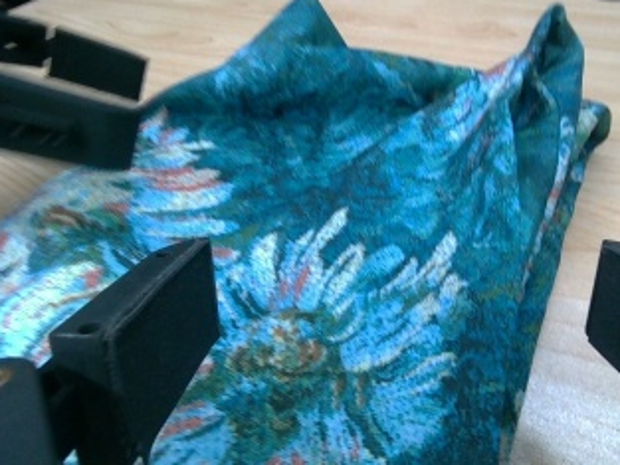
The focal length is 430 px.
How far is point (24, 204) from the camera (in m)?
0.15
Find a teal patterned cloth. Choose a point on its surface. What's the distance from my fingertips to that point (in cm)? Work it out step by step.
Where the fingertips would meet: at (397, 252), depth ~ 11.2 cm
Teal patterned cloth: at (371, 173), depth ~ 16.3 cm
Ahead = object depth - fingertip depth = 16.3 - 11.2 = 5.1 cm
Right of the fingertips ~ -0.6 cm
Down from the fingertips ~ -2.7 cm
Straight-line distance = sqrt(ahead**2 + right**2 + down**2) = sqrt(5.1**2 + (-0.6)**2 + (-2.7)**2) = 5.8 cm
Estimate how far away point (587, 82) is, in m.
0.23
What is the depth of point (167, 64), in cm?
31.2
